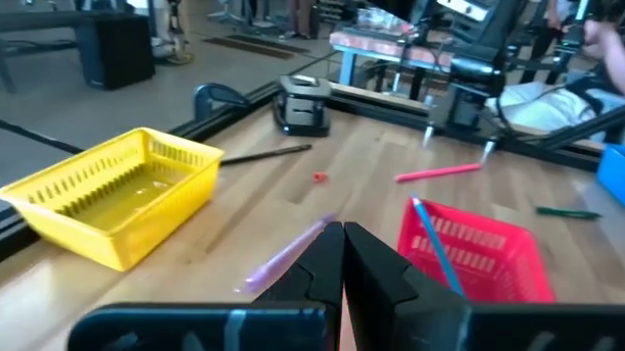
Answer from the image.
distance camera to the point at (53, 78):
305.6 cm
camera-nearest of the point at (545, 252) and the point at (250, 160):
the point at (545, 252)
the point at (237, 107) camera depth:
57.2 cm
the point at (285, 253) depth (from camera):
31.3 cm
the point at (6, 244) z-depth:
27.0 cm
